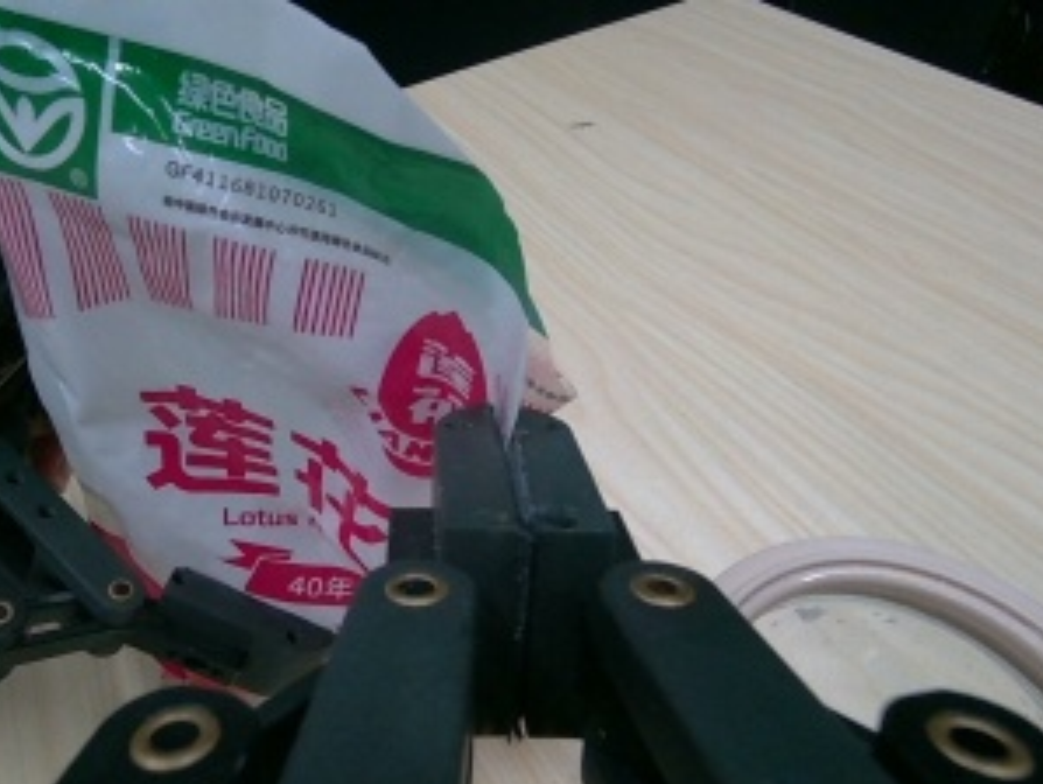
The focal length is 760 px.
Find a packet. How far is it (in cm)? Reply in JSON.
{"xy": [253, 229], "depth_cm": 9.6}
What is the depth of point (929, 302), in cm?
32.1
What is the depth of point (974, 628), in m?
0.137
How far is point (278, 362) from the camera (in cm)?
11.2
